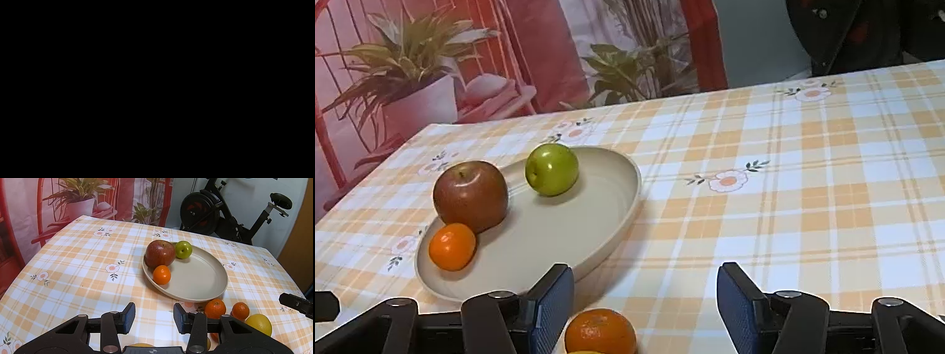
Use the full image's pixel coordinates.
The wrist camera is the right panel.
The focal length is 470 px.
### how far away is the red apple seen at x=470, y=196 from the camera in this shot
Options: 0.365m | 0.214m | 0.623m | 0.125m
0.365m

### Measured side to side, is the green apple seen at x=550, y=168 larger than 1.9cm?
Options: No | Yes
Yes

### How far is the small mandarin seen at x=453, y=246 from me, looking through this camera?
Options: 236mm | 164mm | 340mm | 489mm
340mm

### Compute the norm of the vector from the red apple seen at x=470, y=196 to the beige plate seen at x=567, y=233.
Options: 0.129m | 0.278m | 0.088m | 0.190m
0.088m

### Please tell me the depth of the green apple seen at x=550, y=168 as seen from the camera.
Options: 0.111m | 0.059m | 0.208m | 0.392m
0.392m

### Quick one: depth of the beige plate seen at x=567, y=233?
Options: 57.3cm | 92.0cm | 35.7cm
35.7cm

